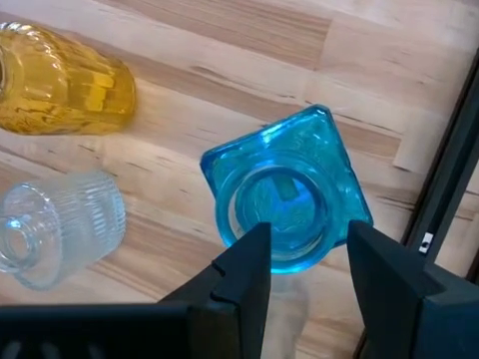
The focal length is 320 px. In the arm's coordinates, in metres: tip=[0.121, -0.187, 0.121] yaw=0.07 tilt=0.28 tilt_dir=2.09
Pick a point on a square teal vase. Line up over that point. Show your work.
Square teal vase: at (288, 189)
Spot straight below the gripper: (311, 227)
Gap right in the picture ~ -0.009 m
Gap up in the picture ~ 0.013 m
Picture right, in the arm's axes = (cos(yaw), sin(yaw)) = (cos(0.07), sin(0.07)) = (0.998, 0.070)
Picture up, in the arm's axes = (-sin(yaw), cos(yaw)) = (-0.070, 0.998)
Move = gap right * picture right + gap up * picture up = -0.009 * (0.998, 0.070) + 0.013 * (-0.070, 0.998) = (-0.010, 0.012) m
Goal = tip + move = (0.121, -0.187) + (-0.010, 0.012) = (0.111, -0.175) m
Distance to move = sqrt((-0.010)**2 + 0.012**2) = 0.016 m
Lined up to begin with (within 0.02 m)? 0.016 < 0.02, so yes
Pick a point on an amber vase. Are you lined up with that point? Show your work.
Amber vase: at (49, 85)
Spot straight below the gripper: (311, 227)
Gap right in the picture ~ -0.137 m
Gap up in the picture ~ 0.061 m
Picture right, in the arm's axes = (cos(yaw), sin(yaw)) = (cos(0.07), sin(0.07)) = (0.998, 0.070)
Picture up, in the arm's axes = (-sin(yaw), cos(yaw)) = (-0.070, 0.998)
Move = gap right * picture right + gap up * picture up = -0.137 * (0.998, 0.070) + 0.061 * (-0.070, 0.998) = (-0.141, 0.051) m
Goal = tip + move = (0.121, -0.187) + (-0.141, 0.051) = (-0.020, -0.136) m
Distance to move = sqrt((-0.141)**2 + 0.051**2) = 0.150 m
Lined up (within 0.02 m)? 0.150 >= 0.02, so no
